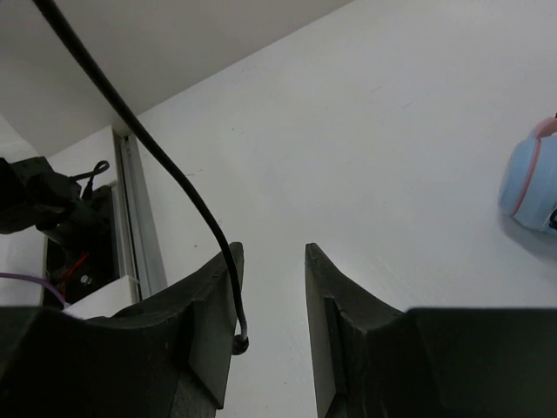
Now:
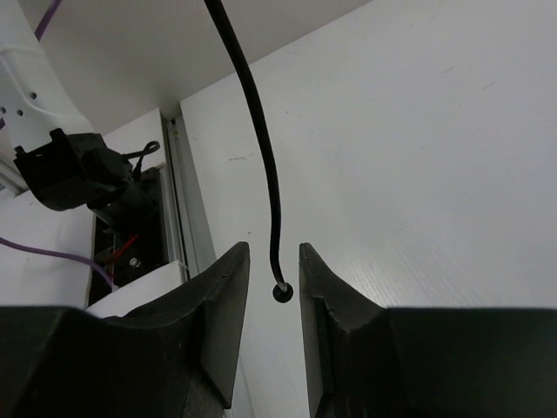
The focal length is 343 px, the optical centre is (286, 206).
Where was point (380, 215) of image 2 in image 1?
[313, 224]
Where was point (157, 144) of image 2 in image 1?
[106, 163]
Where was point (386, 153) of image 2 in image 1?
[320, 167]
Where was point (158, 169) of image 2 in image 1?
[110, 187]
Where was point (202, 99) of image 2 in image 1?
[154, 116]
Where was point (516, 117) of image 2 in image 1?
[429, 132]
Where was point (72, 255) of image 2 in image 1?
[24, 275]
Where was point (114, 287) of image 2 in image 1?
[66, 304]
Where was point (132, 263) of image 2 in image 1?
[83, 280]
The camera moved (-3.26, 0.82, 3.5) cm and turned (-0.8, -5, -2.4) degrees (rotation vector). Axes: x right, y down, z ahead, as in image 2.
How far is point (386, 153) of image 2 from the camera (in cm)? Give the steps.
Same point in image 1: (320, 167)
Lens distortion: small
Without the rotation = (320, 167) rotated by (0.8, 5, 2.4) degrees = (352, 164)
Parallax in x = 352 - 386 = -34 px
Pixels from centre = 352 - 286 = 66 px
Depth = (focal length × move right - pixels from centre × move ahead) / parallax = (343 × (-3.26) - 66 × 3.5) / (-34) = (-1118.18 - 231) / (-34) = -1349.18 / (-34) = 39.7 cm
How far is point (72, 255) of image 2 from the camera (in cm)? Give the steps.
Same point in image 1: (24, 275)
Lens distortion: small
Without the rotation = (24, 275) rotated by (0.8, 5, 2.4) degrees = (67, 256)
Parallax in x = 67 - 72 = -5 px, too small to triangulate
Depth by eye ≈ 46.8 cm
